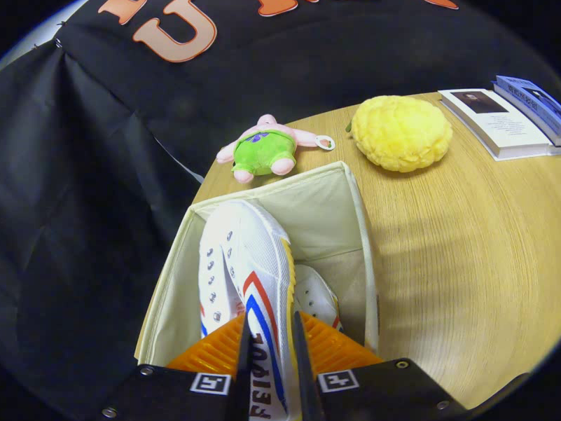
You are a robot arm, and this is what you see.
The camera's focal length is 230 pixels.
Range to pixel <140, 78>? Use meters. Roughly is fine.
about 0.63 m
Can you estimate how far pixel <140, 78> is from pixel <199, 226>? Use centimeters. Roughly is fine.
about 85 cm
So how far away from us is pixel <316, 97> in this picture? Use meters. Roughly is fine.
about 0.65 m
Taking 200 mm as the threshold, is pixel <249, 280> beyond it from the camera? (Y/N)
N
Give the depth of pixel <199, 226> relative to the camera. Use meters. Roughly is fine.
about 0.26 m
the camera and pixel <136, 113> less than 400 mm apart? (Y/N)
N
